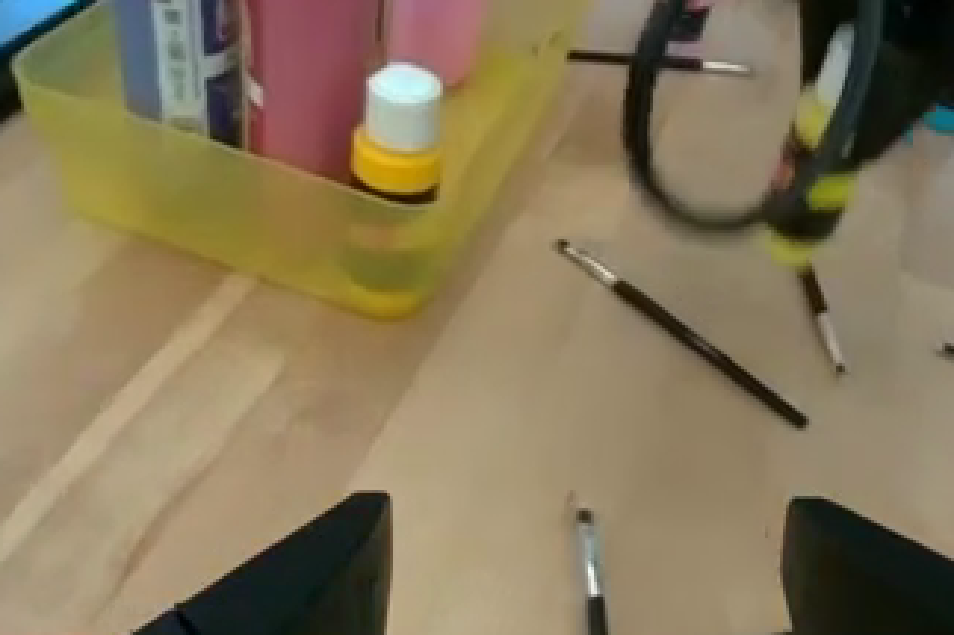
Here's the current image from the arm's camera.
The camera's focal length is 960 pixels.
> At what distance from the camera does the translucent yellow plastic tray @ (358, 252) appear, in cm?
Around 37 cm.
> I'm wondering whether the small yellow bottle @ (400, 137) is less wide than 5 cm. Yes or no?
yes
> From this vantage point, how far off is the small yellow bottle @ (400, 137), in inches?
I'd say 14 in.
